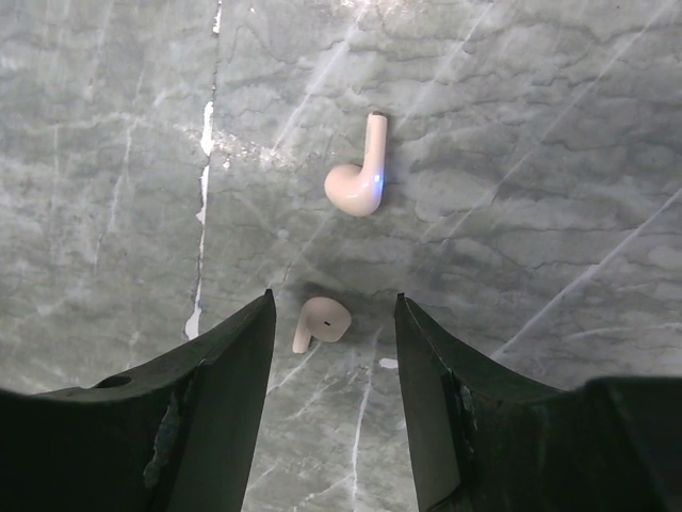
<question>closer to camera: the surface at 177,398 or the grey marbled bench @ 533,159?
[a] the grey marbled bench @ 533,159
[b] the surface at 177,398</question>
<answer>b</answer>
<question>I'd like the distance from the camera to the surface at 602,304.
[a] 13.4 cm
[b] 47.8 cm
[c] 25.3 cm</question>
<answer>a</answer>
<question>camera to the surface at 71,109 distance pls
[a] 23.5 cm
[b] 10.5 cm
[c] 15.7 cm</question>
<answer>c</answer>
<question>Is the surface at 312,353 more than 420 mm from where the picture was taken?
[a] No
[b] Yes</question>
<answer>a</answer>
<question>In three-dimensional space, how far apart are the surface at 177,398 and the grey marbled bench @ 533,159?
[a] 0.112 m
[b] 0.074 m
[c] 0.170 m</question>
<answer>a</answer>
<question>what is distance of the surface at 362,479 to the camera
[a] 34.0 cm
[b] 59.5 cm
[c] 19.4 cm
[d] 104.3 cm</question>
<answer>c</answer>
